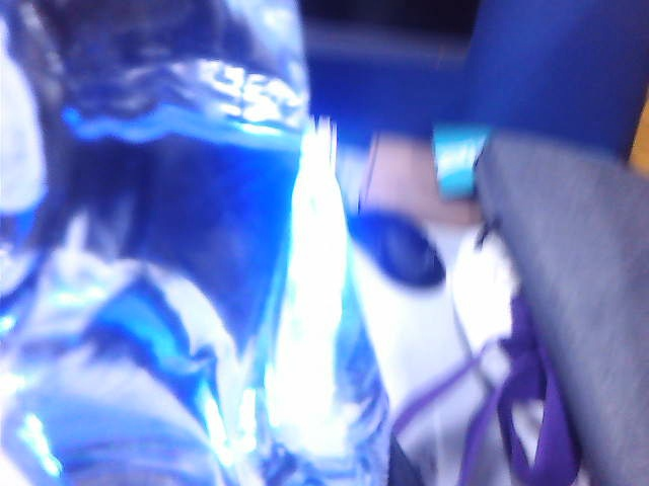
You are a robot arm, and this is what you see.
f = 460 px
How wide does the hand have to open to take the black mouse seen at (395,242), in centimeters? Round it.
Approx. 5 cm
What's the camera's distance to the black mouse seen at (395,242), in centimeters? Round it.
Approx. 43 cm
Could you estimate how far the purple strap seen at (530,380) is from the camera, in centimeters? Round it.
Approx. 27 cm
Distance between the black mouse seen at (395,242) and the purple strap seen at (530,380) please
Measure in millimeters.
Approx. 189 mm
